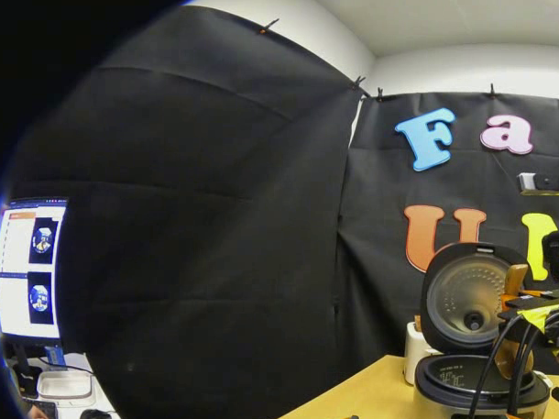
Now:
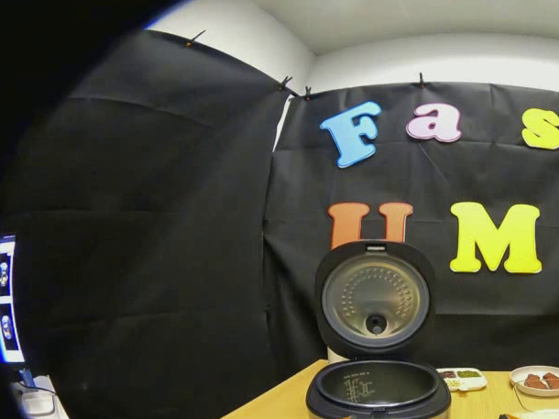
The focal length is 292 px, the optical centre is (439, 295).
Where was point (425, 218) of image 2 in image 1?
[497, 226]
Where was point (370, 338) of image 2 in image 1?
[467, 334]
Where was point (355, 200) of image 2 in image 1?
[430, 203]
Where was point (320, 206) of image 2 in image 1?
[395, 207]
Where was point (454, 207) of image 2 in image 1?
[524, 217]
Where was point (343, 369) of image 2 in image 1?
[442, 360]
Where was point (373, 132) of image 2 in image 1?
[448, 138]
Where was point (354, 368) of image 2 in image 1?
[450, 361]
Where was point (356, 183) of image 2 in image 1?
[431, 187]
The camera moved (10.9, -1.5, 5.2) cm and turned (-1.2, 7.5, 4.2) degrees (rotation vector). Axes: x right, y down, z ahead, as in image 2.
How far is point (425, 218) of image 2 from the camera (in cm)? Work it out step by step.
In image 1: (497, 226)
Lens distortion: too large to triangulate
Depth by eye ≈ 98.6 cm
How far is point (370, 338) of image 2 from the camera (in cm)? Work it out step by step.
In image 1: (467, 334)
Lens distortion: too large to triangulate
Depth by eye ≈ 51.4 cm
